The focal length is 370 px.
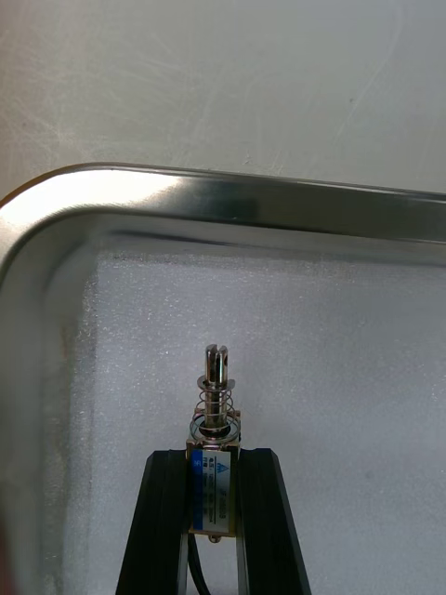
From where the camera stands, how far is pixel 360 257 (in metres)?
0.12

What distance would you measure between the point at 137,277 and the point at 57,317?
0.03 meters

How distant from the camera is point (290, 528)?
7.5 cm

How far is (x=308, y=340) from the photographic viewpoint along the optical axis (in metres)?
0.12

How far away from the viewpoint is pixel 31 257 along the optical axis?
9.3cm

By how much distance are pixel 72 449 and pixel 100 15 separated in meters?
0.14

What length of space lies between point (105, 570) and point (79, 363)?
7.8 cm

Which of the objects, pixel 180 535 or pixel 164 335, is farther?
pixel 164 335

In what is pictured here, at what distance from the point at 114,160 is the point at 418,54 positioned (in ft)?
0.33

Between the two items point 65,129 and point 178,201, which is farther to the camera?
point 65,129

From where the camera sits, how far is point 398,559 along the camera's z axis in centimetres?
13.1

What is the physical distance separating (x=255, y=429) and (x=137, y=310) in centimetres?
5.7

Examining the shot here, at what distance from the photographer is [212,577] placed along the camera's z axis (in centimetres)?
13.0

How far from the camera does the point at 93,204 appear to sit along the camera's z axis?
0.09 meters

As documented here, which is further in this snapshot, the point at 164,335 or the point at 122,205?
the point at 164,335

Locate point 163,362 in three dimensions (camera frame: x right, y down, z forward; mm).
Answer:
(-17, 24, 120)

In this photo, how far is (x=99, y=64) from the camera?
0.11 meters

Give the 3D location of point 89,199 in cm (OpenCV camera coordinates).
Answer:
(-3.0, -2.1, 8.7)

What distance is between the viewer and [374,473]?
0.13 metres

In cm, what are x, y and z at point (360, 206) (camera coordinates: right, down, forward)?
(3.5, -2.0, 8.7)

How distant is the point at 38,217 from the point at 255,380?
81 millimetres
